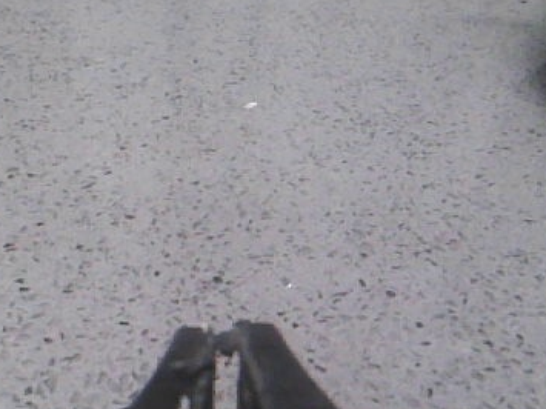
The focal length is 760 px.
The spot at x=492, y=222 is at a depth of 9.1 in.
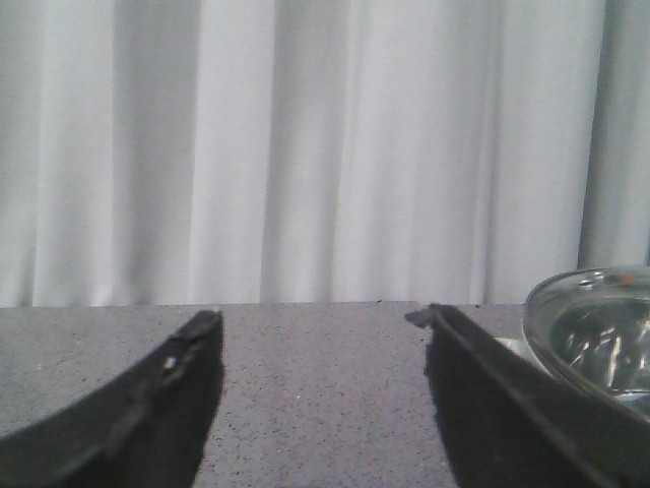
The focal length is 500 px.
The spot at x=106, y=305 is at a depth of 25.0 in.
